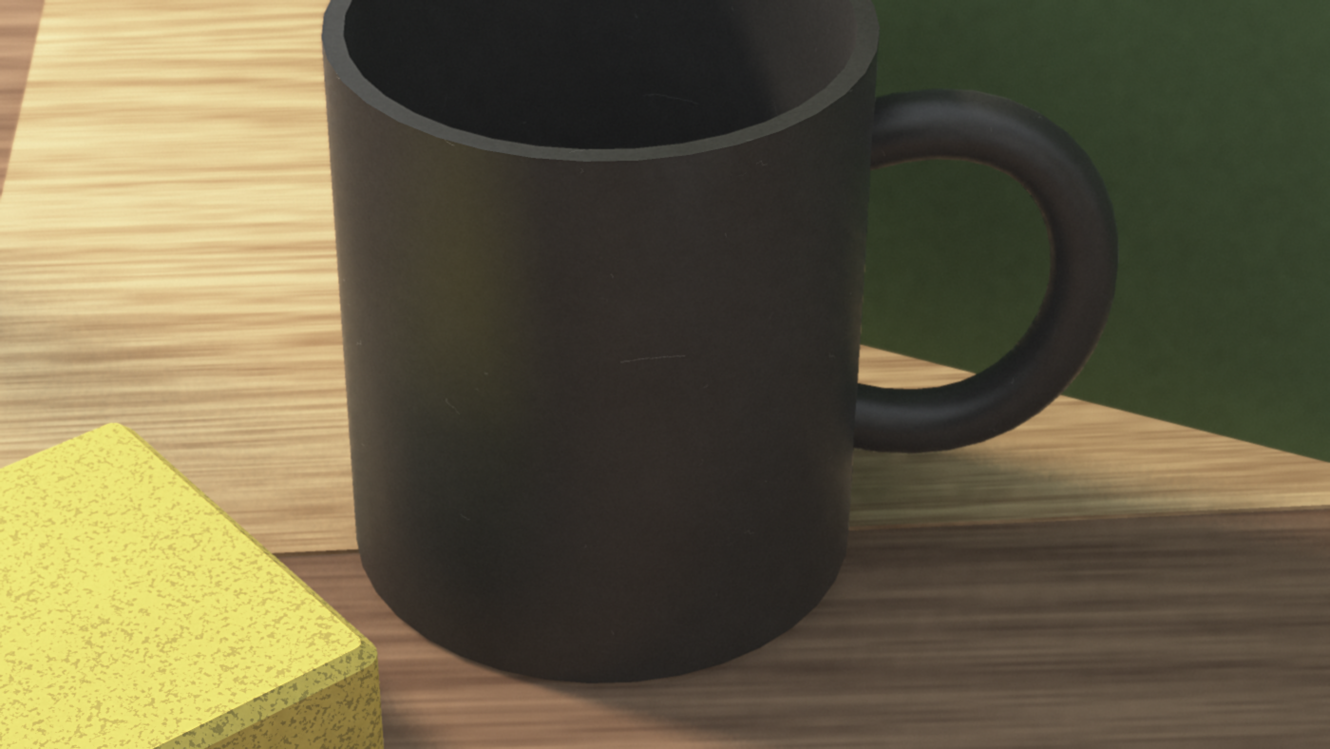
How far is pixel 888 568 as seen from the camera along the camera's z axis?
1.359 feet

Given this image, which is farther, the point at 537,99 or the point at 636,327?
the point at 537,99

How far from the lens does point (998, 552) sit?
418 millimetres

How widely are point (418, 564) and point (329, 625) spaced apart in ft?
0.132

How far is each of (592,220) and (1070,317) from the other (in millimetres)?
83

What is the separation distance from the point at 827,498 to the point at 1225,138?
0.084 metres

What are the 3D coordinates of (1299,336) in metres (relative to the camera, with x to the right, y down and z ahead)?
(0.100, -0.006, 0.426)

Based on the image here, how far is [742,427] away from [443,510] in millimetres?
45

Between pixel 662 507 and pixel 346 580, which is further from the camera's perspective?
pixel 346 580

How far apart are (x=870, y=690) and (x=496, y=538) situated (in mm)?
59

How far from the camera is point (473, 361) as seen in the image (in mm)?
363

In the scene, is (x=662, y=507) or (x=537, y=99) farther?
(x=537, y=99)

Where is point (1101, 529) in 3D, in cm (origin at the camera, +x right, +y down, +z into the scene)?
(6.8, 2.4, 42.3)

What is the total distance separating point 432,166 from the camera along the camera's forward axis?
34.9 cm

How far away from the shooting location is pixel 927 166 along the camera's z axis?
17.26 inches

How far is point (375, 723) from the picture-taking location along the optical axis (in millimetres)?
355

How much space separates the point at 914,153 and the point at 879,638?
0.242ft

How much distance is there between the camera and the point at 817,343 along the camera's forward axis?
37.5cm

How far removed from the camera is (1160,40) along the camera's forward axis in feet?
1.343

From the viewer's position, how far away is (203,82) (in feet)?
1.762

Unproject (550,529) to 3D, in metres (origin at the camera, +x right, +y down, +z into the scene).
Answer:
(-0.016, 0.022, 0.376)
